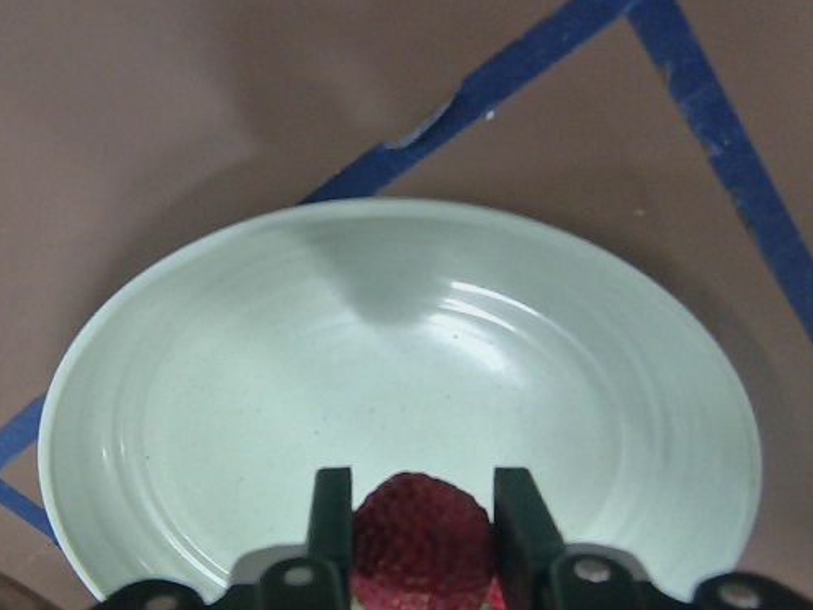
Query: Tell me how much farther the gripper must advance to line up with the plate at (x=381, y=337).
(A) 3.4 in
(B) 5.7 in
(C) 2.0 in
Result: (C)
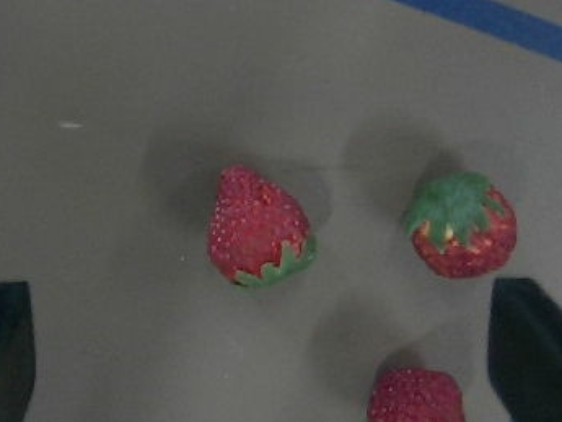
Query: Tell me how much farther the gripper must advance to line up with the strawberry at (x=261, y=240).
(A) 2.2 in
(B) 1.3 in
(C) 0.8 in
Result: (A)
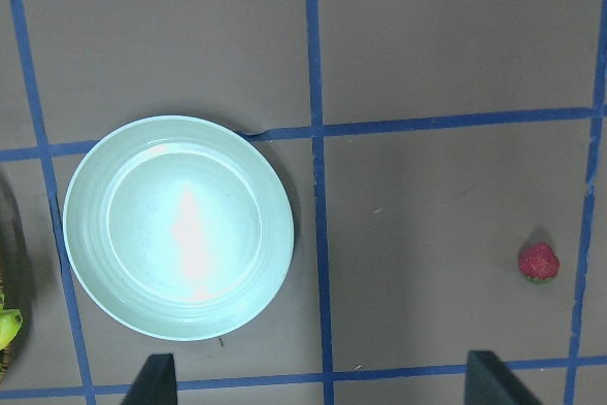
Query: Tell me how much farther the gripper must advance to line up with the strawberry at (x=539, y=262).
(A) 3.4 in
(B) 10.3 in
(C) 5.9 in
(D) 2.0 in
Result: (B)
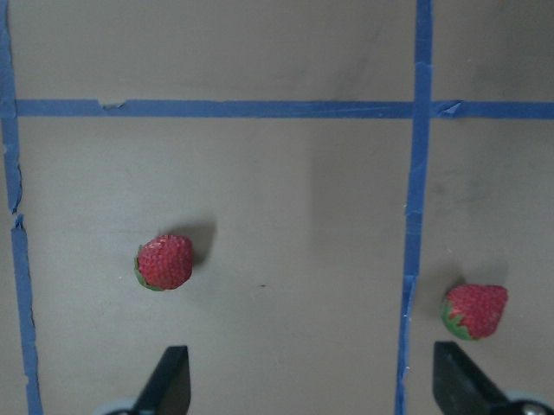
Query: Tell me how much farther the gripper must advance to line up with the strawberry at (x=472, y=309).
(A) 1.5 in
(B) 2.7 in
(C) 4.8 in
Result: (B)
